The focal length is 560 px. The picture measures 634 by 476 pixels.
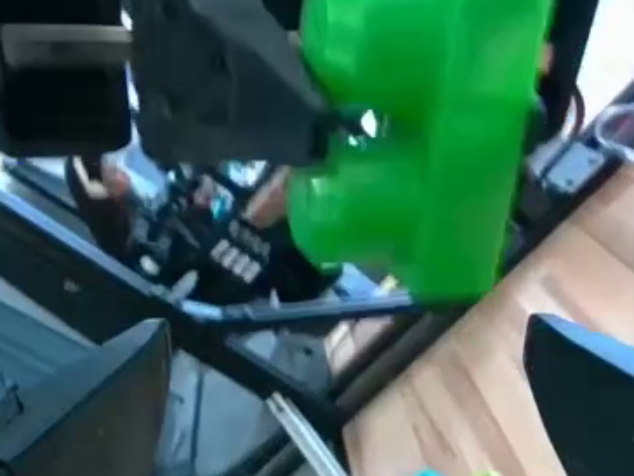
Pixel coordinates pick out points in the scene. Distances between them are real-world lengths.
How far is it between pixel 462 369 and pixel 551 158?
0.259m

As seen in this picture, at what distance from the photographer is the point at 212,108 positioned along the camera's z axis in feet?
0.450

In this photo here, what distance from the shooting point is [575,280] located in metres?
0.568

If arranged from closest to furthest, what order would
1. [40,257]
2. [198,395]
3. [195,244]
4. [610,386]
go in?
[610,386]
[40,257]
[195,244]
[198,395]

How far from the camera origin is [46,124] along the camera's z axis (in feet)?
0.523

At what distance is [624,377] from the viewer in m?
0.079

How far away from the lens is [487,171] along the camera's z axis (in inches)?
4.17

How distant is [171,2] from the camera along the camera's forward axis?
133 millimetres

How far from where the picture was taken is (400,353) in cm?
69.8

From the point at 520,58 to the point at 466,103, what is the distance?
0.47 inches

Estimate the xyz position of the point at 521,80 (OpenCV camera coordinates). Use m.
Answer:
(0.036, -0.028, 0.101)

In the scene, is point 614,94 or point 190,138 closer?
point 190,138

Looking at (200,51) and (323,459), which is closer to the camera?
(200,51)

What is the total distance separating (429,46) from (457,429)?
1.762ft

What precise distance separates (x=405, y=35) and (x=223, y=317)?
0.565 meters

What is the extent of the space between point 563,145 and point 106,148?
0.600m

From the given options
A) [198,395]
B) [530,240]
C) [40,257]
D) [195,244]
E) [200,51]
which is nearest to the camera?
[200,51]

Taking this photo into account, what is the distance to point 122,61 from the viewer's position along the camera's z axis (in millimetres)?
155

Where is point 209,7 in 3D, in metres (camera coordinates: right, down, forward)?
(-0.024, -0.051, 0.126)

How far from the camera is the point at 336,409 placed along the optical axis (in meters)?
0.717

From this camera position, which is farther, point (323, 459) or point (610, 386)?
point (323, 459)

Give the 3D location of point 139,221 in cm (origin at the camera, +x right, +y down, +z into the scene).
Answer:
(-57.5, -5.3, 182.1)

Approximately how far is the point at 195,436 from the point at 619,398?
3556 millimetres
